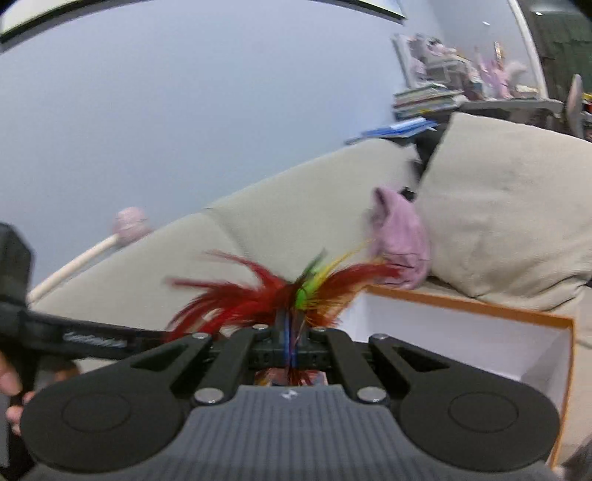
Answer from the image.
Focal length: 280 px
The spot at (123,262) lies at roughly 37.1 cm from the camera.
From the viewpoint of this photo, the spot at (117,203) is 46.9 cm away.
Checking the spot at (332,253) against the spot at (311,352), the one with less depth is the spot at (311,352).
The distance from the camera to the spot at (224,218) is 44.2 cm.
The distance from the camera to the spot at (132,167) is 48.4 cm.
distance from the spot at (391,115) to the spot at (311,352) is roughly 116.2 cm
